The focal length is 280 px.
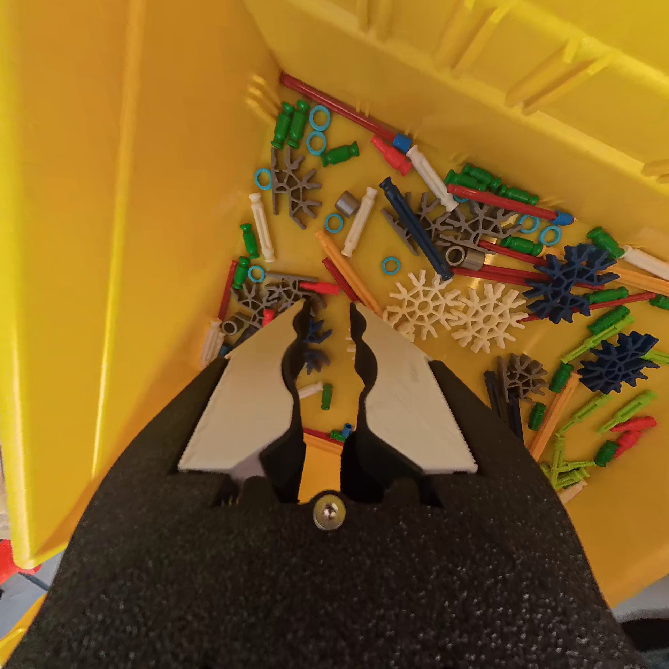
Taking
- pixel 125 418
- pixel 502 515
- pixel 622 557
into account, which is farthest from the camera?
pixel 622 557

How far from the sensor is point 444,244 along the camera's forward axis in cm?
13.5

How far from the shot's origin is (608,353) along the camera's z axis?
0.144m

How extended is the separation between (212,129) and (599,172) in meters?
0.131

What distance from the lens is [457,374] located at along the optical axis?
0.547ft

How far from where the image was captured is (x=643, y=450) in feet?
0.547

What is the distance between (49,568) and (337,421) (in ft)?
8.398

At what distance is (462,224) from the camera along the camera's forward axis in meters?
0.131

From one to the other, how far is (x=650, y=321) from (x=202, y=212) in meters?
0.224

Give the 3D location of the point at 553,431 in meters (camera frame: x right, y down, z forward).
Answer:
(0.138, 0.061, 0.177)

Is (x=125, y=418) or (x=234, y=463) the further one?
(x=125, y=418)

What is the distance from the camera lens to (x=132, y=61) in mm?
64

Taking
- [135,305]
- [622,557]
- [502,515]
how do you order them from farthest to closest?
[622,557], [135,305], [502,515]

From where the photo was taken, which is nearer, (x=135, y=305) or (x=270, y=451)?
(x=270, y=451)

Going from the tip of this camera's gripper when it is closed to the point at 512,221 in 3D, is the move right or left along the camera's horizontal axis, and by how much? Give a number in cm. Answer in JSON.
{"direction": "right", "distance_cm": 8.6}

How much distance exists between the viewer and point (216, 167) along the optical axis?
0.354 feet

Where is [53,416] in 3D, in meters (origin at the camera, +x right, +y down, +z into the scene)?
(-0.087, 0.025, 0.086)

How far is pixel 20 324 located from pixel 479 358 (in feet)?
0.608

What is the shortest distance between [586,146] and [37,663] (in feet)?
0.526

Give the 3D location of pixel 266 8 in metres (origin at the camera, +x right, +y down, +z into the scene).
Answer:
(-0.021, -0.098, 0.085)

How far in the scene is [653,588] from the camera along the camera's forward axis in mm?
227

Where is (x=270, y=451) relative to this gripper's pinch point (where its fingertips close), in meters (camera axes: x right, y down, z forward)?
(-0.015, 0.042, -0.086)

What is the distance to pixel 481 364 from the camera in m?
0.163

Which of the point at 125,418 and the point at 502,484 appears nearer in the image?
the point at 502,484

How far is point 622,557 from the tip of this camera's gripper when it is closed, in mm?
215

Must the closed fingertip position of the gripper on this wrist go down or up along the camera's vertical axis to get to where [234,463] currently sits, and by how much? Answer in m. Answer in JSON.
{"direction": "down", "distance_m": 0.044}

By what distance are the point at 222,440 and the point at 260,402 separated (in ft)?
0.046
